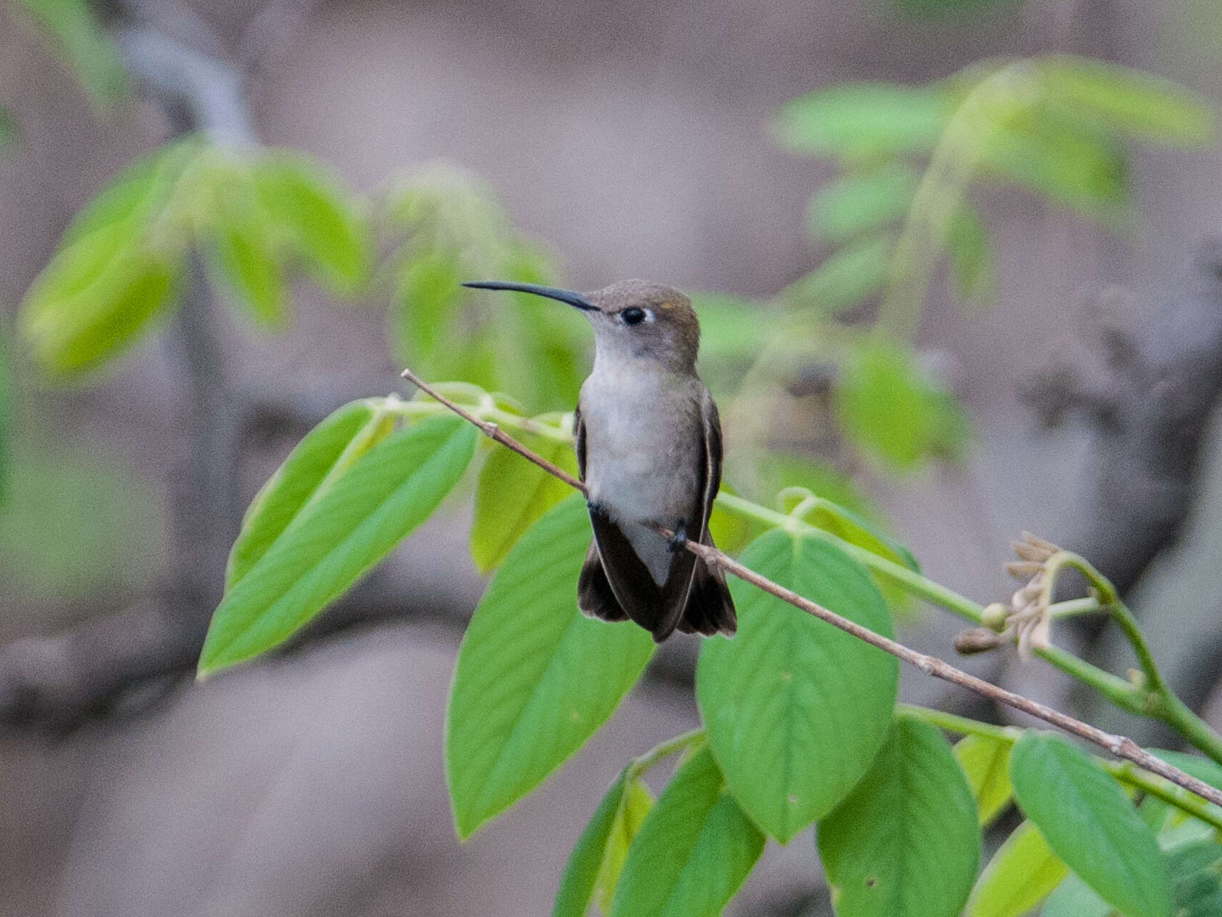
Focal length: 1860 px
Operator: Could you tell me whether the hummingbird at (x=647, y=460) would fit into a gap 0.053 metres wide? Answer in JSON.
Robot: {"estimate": true}
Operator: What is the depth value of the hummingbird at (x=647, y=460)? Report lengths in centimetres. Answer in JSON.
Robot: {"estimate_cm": 34.5}
